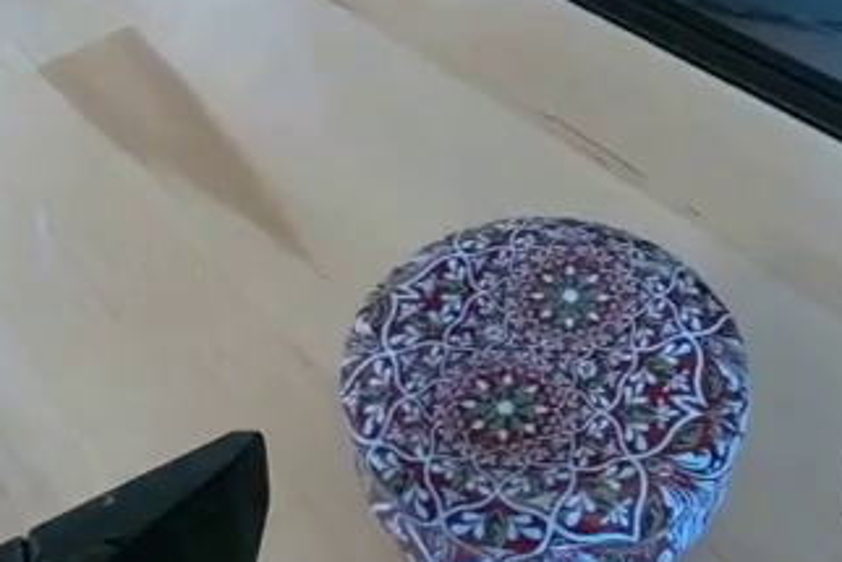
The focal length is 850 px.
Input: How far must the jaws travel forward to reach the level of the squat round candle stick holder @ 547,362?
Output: Something like 45 mm.
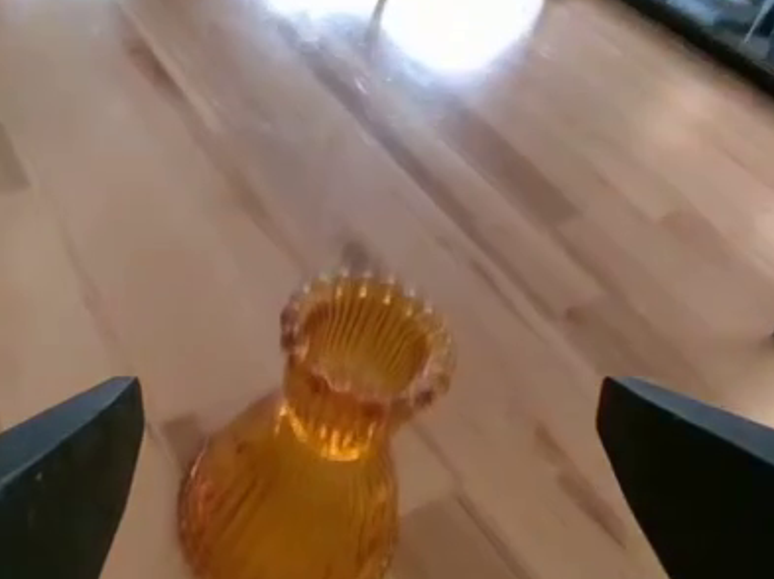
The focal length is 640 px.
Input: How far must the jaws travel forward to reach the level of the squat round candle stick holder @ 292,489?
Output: Something like 29 mm.
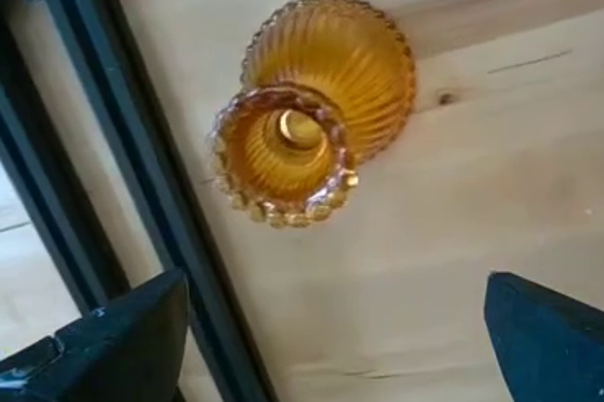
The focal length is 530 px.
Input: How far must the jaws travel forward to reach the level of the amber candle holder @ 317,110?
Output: Something like 36 mm.
